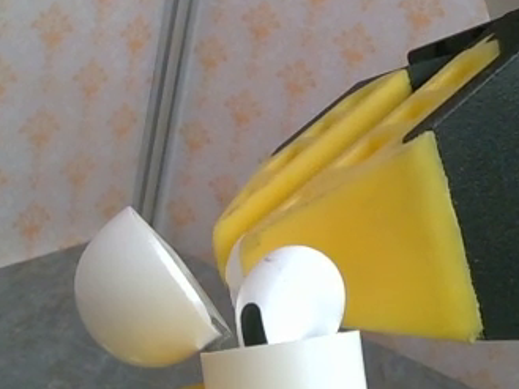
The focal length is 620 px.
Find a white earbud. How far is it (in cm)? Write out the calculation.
Pixel: (291, 298)
Edges: (236, 299), (345, 287)
Size in pixels = sqrt((345 - 236)^2 + (299 - 287)^2) = 110 px
Physical size: about 1.5 cm
Depth = focal length * physical size / size in pixels = 620 * 1.5 / 110 = 8.5 cm
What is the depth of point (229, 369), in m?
0.073
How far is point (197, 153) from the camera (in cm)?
92.7
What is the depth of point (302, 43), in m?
0.821
